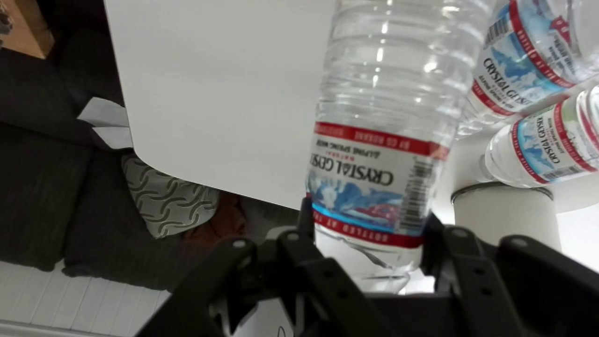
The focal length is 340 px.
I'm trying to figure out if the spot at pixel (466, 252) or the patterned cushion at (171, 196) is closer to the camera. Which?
the spot at pixel (466, 252)

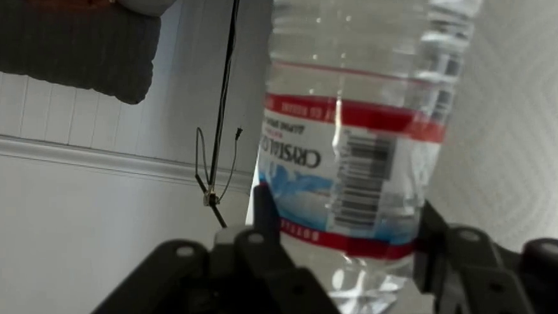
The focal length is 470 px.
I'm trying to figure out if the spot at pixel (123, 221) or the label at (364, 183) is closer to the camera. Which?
the label at (364, 183)

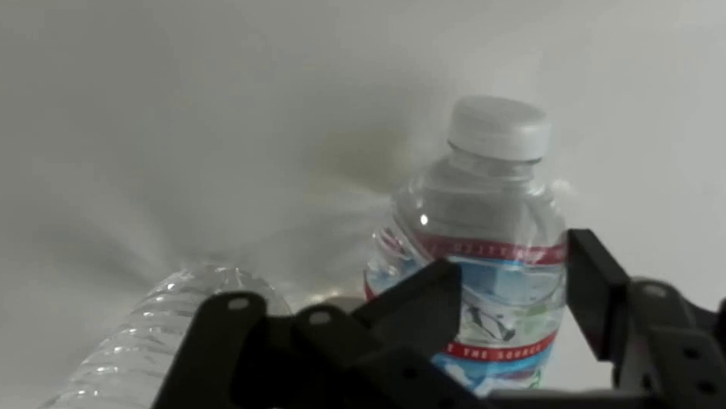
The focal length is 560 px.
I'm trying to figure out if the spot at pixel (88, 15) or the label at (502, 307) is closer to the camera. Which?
the label at (502, 307)

